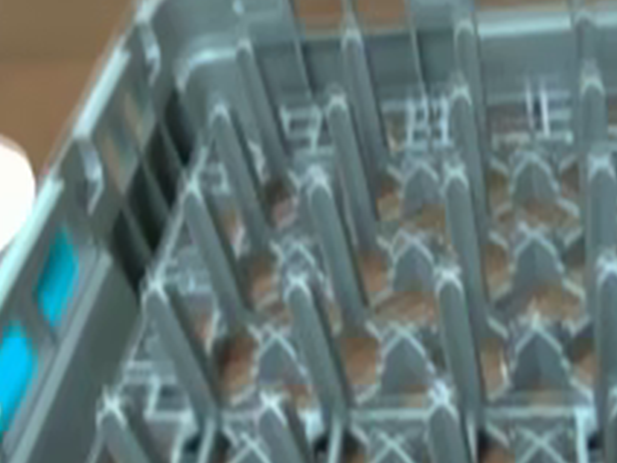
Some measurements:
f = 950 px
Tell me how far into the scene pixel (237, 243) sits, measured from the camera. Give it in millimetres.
475 millimetres

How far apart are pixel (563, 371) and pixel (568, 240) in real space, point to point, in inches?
3.1 inches

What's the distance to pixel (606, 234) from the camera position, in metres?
0.402 metres

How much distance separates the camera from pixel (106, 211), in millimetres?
418 millimetres

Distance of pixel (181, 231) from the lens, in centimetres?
48.0 centimetres

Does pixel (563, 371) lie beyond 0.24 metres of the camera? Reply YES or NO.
YES

